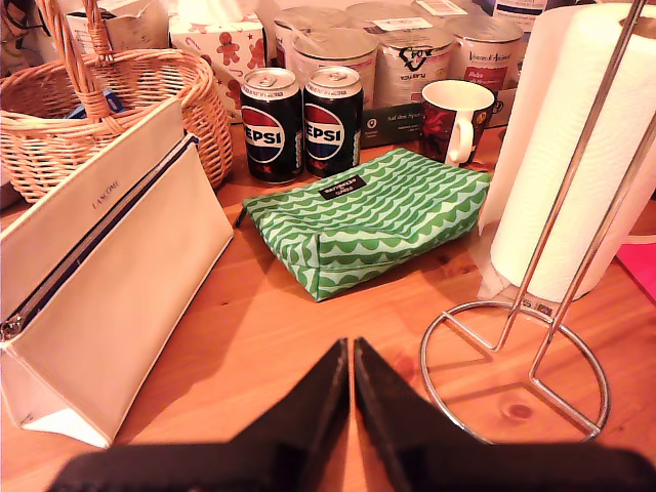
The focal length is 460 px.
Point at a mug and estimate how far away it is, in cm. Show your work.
Pixel: (456, 107)
Edge pixels: (422, 121), (486, 124)
Apparent size = √((486 − 422)² + (124 − 121)²) = 64 px
Physical size ≈ 6.9 cm
Distance from the camera = focal length × physical size ÷ apparent size = 460 × 6.9 ÷ 64 = 49.6 cm
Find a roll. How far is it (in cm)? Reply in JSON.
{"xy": [572, 40], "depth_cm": 26.7}
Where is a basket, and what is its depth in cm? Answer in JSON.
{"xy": [44, 146], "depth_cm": 39.3}
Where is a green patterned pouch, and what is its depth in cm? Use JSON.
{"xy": [329, 238], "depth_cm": 38.2}
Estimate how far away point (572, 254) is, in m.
0.344
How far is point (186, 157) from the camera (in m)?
0.361
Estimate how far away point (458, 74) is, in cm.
57.8
